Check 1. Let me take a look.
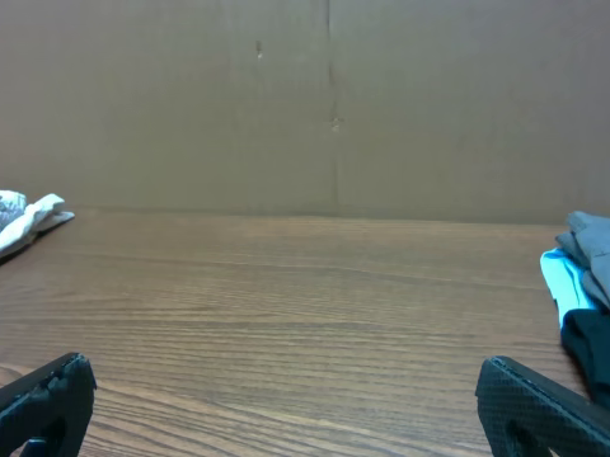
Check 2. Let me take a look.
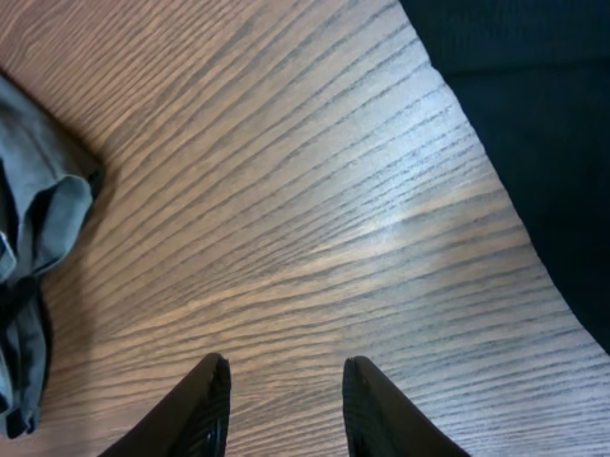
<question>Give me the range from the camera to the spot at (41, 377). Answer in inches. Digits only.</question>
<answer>12.8</answer>
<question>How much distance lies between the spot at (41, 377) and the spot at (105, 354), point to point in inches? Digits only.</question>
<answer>2.8</answer>
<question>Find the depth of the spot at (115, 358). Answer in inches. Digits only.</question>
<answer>11.8</answer>
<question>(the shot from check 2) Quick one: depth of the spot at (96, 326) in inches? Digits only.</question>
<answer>11.8</answer>
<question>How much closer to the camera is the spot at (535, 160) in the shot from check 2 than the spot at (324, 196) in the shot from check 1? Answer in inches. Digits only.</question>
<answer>19.4</answer>
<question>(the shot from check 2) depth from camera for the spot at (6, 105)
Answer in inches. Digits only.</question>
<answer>10.3</answer>
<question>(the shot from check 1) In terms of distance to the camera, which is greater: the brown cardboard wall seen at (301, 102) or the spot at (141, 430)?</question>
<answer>brown cardboard wall seen at (301, 102)</answer>
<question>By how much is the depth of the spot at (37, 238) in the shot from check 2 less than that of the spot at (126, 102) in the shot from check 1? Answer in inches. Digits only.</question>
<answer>14.9</answer>
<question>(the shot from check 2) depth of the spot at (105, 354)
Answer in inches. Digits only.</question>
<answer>12.0</answer>
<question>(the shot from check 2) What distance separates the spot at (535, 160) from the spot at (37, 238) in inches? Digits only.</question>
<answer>11.6</answer>
